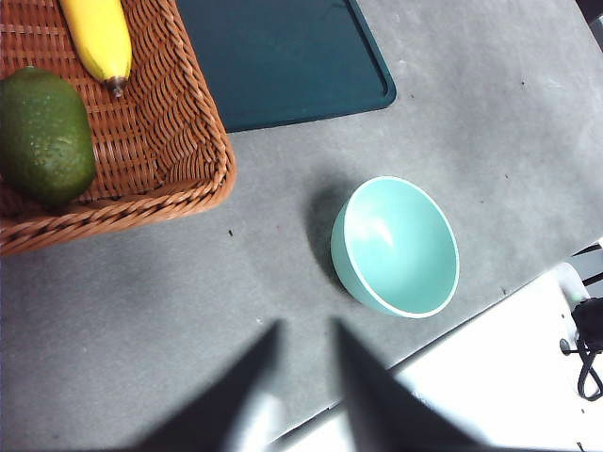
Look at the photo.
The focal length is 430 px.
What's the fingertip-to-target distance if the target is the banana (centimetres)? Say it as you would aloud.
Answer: Twenty-six centimetres
